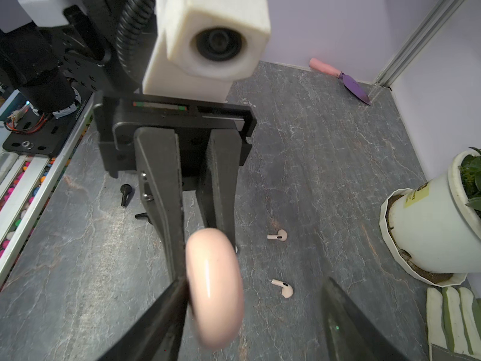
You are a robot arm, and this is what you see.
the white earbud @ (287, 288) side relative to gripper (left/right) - right
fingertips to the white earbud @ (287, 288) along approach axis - 5.1 inches
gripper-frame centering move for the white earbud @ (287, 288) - right: 2.0 inches / down: 7.3 inches
